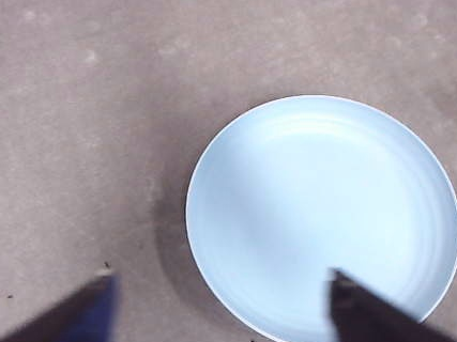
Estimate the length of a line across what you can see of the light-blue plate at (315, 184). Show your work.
Physical span ~ 20.0 cm
Edge pixels: (198, 265), (446, 173)
Span in the image = sqrt((446 - 198)**2 + (265 - 173)**2) = 265 px
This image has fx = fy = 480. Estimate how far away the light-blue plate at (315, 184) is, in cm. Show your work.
Distance from the camera = focal length * physical span / span in the image = 480 * 20.0 / 265 = 36.2 cm
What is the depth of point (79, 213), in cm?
39.2
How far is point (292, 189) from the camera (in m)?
0.392
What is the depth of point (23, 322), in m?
0.358
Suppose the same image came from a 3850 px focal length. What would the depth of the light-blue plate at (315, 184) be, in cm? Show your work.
Distance from the camera = focal length * physical span / span in the image = 3850 * 20.0 / 265 = 290.6 cm
